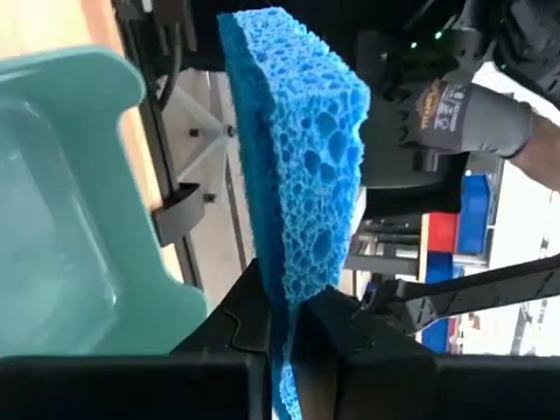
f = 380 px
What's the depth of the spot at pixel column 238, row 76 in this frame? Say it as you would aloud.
Three inches
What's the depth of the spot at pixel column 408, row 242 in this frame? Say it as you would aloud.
One hundred twenty inches
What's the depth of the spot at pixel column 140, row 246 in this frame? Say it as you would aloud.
Eight inches
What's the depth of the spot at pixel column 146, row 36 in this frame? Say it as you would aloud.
Nine inches
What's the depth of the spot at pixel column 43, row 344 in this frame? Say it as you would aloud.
Seven inches
